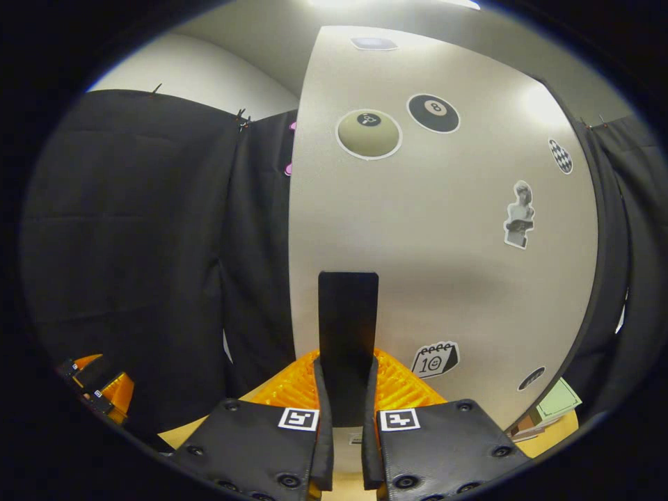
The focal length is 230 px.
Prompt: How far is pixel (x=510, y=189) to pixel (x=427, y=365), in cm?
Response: approximately 18 centimeters

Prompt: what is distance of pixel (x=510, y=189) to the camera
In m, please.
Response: approximately 0.13 meters

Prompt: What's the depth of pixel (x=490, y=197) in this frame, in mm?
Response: approximately 135 millimeters

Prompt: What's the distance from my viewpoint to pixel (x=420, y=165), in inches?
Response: approximately 5 inches

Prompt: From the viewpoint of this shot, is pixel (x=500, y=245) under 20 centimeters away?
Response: yes

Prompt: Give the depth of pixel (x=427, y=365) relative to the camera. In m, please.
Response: approximately 0.15 meters

